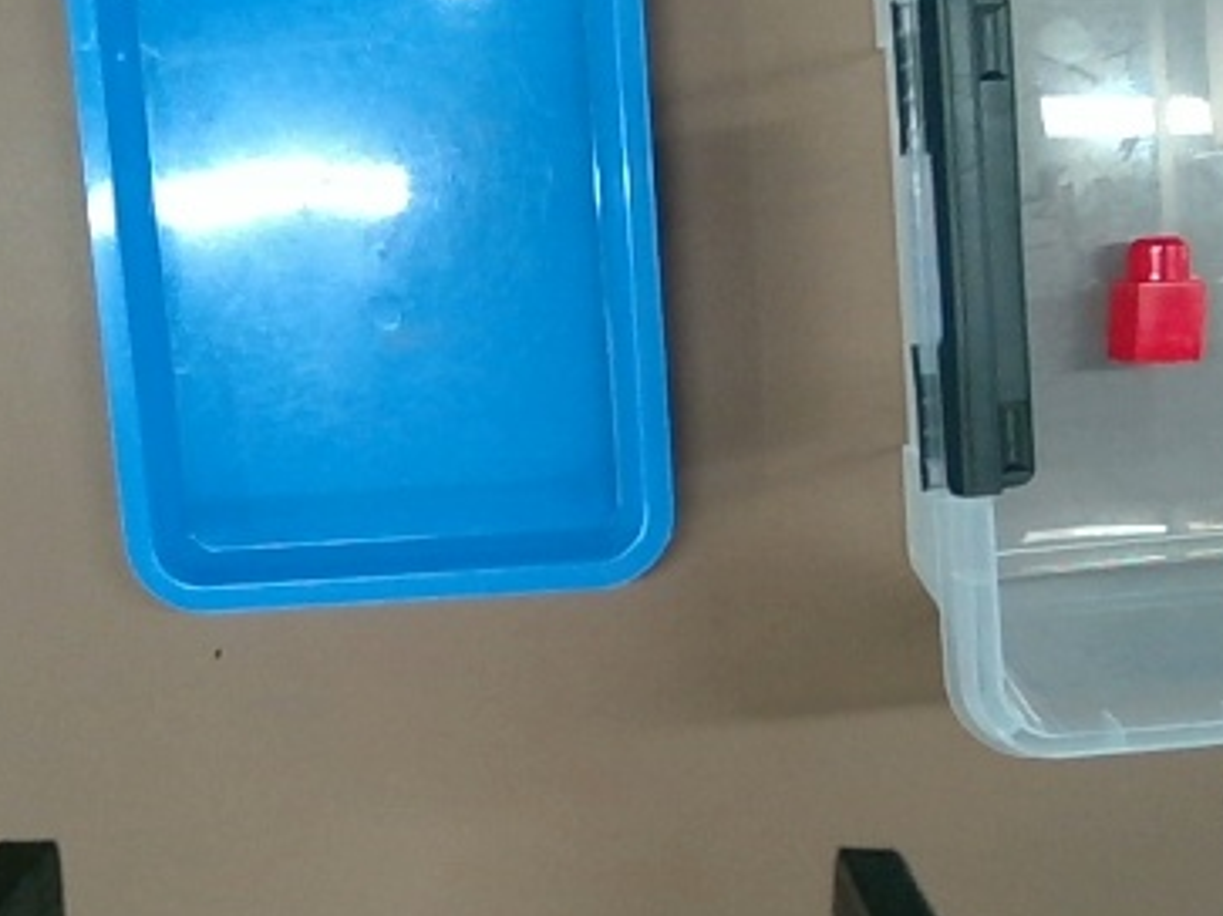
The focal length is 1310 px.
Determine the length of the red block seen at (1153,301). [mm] approximately 59mm
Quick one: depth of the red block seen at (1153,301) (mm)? approximately 592mm
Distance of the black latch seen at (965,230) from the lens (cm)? approximately 45.3cm
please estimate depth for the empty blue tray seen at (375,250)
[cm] approximately 63.6cm
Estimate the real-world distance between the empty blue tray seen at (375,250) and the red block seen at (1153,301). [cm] approximately 36.3cm
